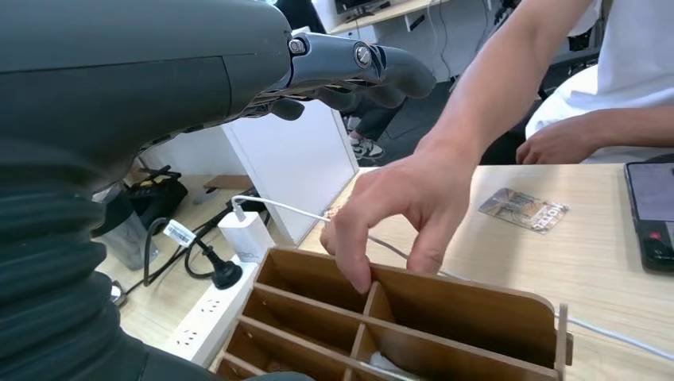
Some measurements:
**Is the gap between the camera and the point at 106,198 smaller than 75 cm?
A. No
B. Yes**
B

